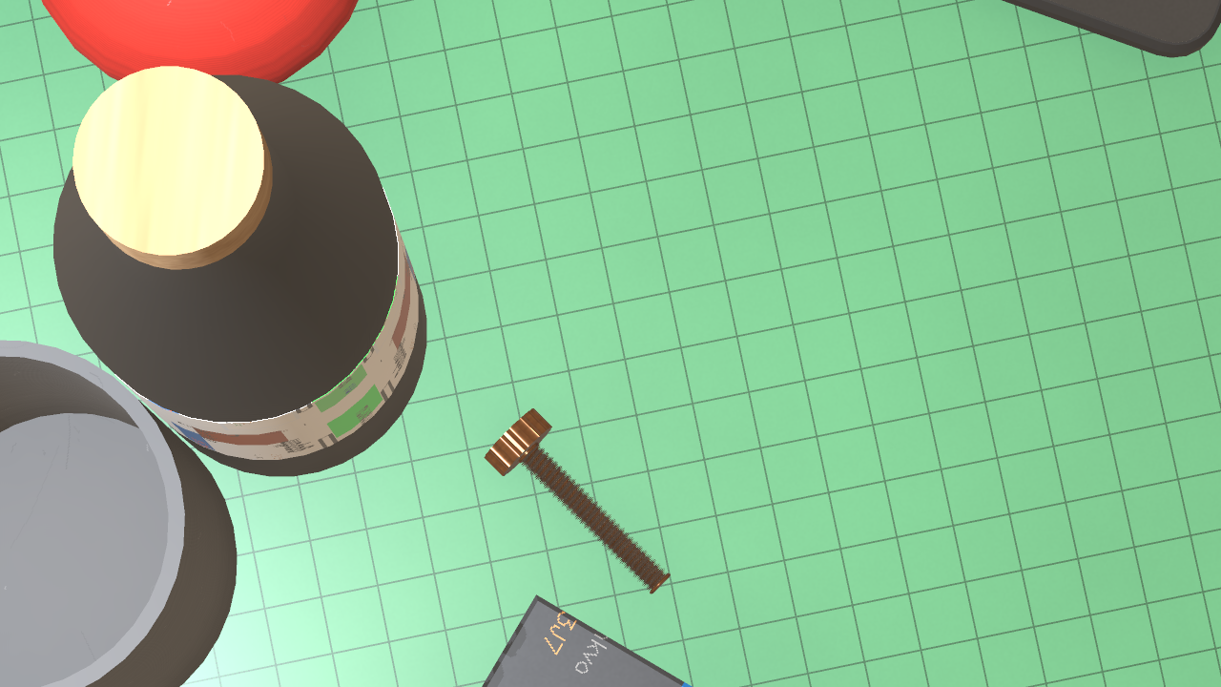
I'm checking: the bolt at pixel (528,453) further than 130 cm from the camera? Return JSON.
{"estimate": false}

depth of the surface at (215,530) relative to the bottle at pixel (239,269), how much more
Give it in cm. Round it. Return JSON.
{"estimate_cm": 14}

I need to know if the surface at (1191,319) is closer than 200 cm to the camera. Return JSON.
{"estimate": true}

